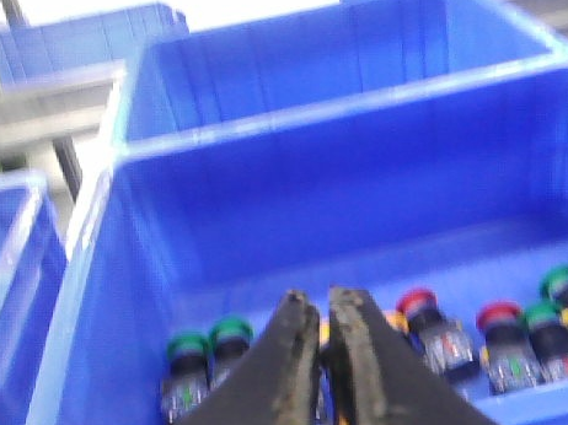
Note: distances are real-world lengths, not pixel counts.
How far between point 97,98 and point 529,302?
0.882 metres

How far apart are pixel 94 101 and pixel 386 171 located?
0.758 meters

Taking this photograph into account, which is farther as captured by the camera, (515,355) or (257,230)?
(257,230)

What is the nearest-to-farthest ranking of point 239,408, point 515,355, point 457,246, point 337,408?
point 239,408 → point 337,408 → point 515,355 → point 457,246

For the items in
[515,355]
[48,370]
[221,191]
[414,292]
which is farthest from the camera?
[221,191]

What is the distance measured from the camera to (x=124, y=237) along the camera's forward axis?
48.4 cm

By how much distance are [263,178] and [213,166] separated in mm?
46

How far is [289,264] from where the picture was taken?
23.34 inches

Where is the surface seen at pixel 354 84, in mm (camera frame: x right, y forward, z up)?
(100, 840, 181)

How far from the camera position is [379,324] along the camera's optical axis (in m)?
0.102

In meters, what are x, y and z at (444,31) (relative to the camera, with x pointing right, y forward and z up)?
(0.219, 0.807, 0.248)

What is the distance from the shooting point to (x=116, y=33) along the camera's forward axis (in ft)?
4.832

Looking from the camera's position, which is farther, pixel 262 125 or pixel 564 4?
pixel 564 4

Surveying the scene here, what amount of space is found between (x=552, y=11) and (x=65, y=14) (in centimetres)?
109.7

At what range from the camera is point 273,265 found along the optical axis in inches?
23.25

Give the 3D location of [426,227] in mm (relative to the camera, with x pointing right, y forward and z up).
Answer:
(140, 587, -15)

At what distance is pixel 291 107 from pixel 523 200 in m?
0.375

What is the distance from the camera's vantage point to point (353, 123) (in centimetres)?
51.5

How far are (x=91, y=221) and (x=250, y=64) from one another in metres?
0.437

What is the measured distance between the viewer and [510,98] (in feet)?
1.705

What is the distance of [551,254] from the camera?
0.551 meters

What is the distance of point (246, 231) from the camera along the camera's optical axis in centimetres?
56.5

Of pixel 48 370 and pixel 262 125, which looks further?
pixel 262 125
